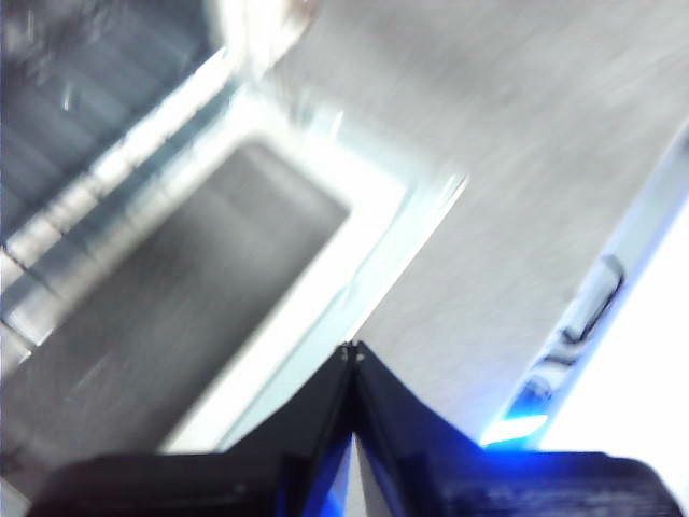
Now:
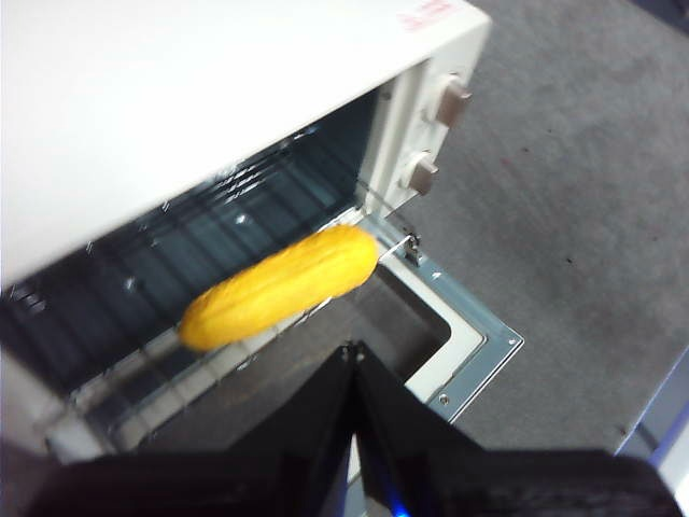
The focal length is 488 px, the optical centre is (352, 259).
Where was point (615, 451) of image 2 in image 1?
[560, 322]
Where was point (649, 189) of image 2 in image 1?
out of view
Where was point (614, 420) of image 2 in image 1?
[560, 287]
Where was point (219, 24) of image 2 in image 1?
out of view
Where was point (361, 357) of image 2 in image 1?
on the gripper
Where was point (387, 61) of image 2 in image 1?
out of view
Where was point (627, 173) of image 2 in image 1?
out of view
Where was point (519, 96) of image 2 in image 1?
out of view
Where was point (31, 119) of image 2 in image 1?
out of view
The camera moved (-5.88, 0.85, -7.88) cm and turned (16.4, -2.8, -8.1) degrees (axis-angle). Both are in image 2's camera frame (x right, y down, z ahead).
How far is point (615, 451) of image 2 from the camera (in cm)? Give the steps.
Match in image 1: (560, 322)
Lens distortion: small
With the camera's turn undone = (560, 322) rotated by (-16.4, 2.8, 8.1) degrees = (587, 512)
Parallax in y = 512 - 451 = 61 px
Pixels from centre = 512 - 259 = 253 px
Depth = (focal length × move down - pixels from centre × move ahead) / parallax = (488 × 0.85 - 253 × (-7.88)) / 61 = (414.8 - (-1993.64)) / 61 = 2408.44 / 61 = 39.5 cm
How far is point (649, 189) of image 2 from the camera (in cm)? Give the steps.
Match in image 1: out of view, so can't triangulate
Estimated depth ≈ 56.2 cm
